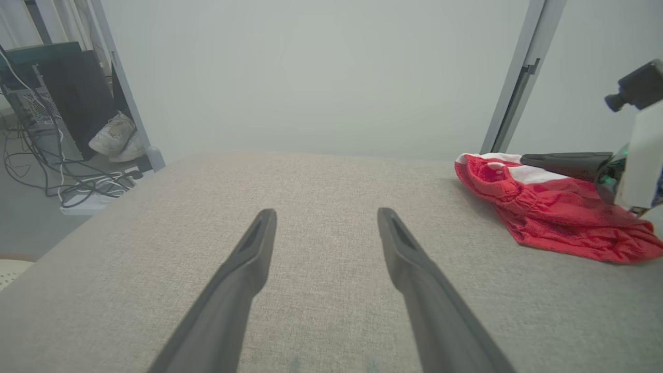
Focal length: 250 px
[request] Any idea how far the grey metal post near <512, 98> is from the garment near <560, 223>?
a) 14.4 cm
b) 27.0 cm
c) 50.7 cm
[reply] c)
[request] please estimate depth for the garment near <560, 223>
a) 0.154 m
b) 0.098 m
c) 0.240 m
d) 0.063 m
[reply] c)
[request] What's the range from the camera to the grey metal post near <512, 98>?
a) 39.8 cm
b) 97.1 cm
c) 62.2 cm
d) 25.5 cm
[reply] c)
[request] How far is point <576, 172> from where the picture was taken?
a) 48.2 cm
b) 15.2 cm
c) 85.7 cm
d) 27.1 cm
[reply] d)
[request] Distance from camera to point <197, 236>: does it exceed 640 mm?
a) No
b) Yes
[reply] a)
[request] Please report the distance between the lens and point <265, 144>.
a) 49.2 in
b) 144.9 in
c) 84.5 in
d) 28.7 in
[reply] d)
